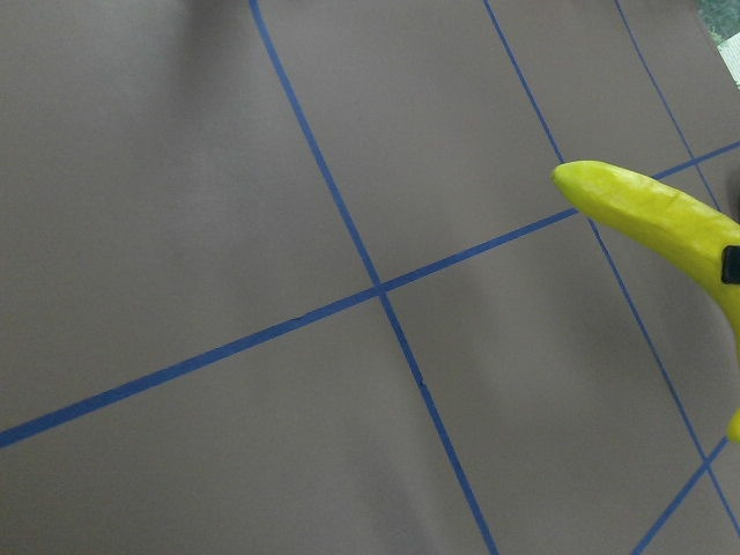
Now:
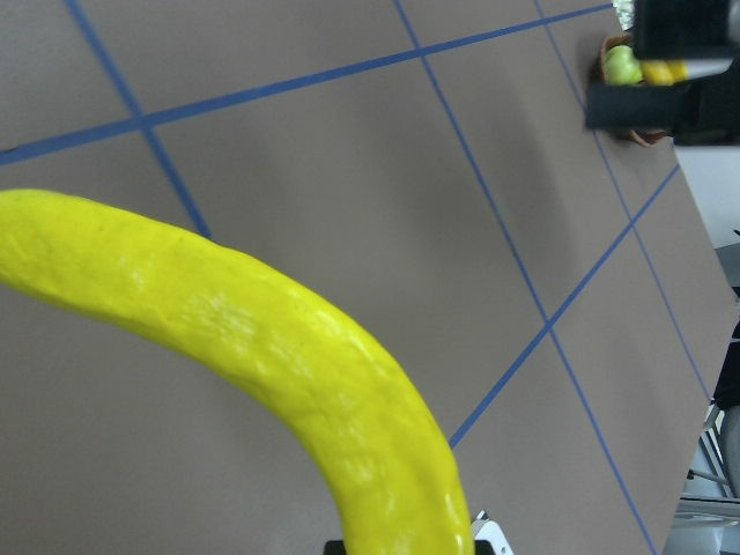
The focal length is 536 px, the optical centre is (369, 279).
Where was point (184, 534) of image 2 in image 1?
out of view
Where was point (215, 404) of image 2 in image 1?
[427, 525]
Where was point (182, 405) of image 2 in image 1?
[403, 524]
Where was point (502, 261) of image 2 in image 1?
[662, 399]
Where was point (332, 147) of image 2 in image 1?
[513, 298]
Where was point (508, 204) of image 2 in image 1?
[666, 341]
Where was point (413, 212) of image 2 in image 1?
[580, 353]
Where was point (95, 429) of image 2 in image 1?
[345, 540]
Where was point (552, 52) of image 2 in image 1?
[702, 190]
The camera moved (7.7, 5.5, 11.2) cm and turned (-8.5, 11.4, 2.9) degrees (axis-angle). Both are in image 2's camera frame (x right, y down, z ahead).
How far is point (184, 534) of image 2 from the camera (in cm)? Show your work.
Same point in image 1: out of view, so can't triangulate
Depth by eye ≈ 37.2 cm
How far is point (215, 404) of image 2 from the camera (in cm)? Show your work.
Same point in image 1: (427, 525)
Lens distortion: small
Corrected for the turn = (427, 525) rotated by (8.5, -11.4, -2.9) degrees = (329, 433)
Shift in x = 329 − 215 = 114 px
Pixels from centre = 329 − 369 = -40 px
Depth = (focal length × move right − pixels from centre × move ahead) ÷ shift = (536 × 7.7 − (-40) × 11.2) ÷ 114 = (4127.2 − (-448)) ÷ 114 = 4575.2 ÷ 114 = 40.1 cm
